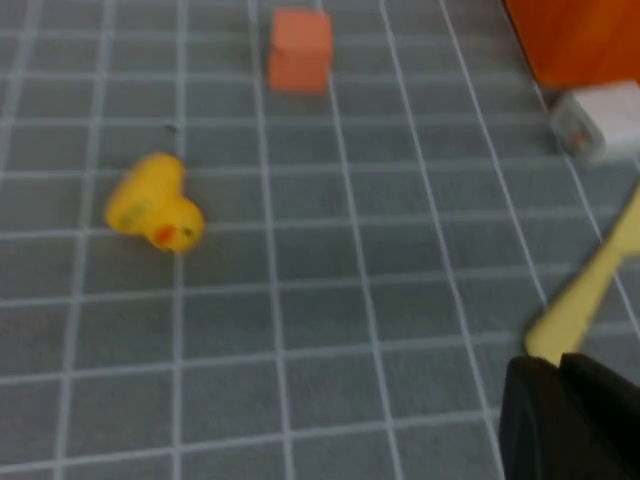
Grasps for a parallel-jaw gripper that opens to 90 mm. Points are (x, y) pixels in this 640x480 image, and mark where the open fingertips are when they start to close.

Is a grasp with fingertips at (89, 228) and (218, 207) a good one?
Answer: Yes

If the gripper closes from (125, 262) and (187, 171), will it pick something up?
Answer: Yes

